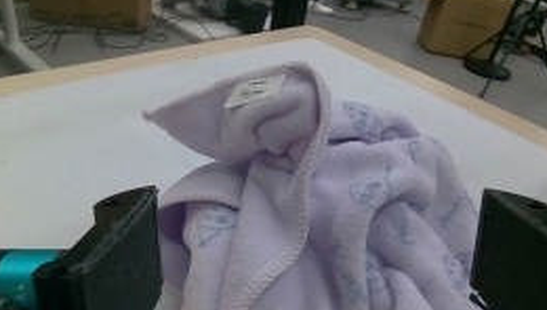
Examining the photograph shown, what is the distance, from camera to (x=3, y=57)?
1.863 m

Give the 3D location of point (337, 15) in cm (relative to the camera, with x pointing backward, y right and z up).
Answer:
(-310.9, 42.4, 91.3)

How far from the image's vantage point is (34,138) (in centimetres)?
34.0

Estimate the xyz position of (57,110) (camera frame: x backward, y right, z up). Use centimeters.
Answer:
(-37.8, -17.7, 3.6)

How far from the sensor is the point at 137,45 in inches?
85.38

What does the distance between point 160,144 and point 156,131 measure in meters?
0.019

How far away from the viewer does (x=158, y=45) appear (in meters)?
2.201

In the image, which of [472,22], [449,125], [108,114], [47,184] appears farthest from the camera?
[472,22]

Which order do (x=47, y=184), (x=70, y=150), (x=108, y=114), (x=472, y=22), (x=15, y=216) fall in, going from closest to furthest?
(x=15, y=216) < (x=47, y=184) < (x=70, y=150) < (x=108, y=114) < (x=472, y=22)

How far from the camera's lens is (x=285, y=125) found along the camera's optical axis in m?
0.197

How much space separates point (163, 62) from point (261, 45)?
12.4 centimetres

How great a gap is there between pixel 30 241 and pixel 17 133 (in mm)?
119

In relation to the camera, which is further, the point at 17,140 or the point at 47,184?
the point at 17,140

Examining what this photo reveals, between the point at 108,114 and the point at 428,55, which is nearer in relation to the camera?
the point at 108,114

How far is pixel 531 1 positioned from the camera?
2.815 m

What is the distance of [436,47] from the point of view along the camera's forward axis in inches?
107.58

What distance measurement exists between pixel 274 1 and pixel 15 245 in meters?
1.355

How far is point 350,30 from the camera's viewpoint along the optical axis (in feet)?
9.477

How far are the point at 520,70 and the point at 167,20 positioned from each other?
6.744 feet

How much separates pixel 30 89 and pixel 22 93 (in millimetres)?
15

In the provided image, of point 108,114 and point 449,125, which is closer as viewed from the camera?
point 108,114

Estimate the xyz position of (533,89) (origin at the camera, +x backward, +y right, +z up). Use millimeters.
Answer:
(-2513, 1416, 353)

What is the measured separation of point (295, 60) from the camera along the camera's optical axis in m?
0.559
